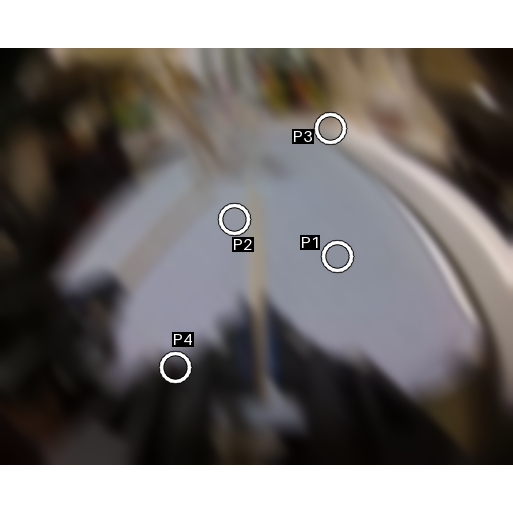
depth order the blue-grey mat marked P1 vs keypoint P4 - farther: The blue-grey mat marked P1.
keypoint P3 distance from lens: 16 inches.
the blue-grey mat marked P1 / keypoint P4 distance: 6 inches.
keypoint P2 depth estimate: 8 inches.
